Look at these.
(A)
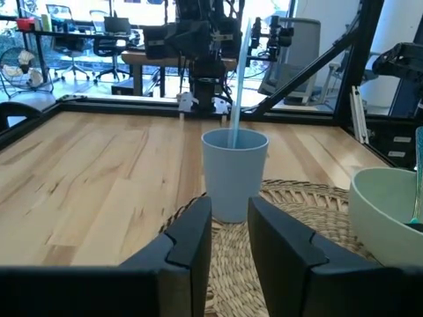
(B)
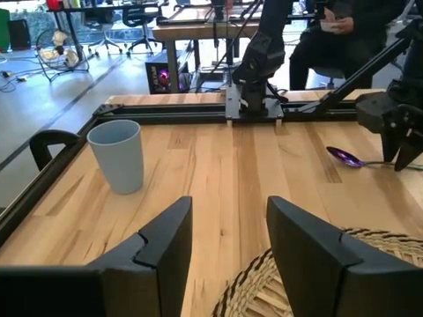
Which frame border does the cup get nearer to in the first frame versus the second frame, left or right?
right

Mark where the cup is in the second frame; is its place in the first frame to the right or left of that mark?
right

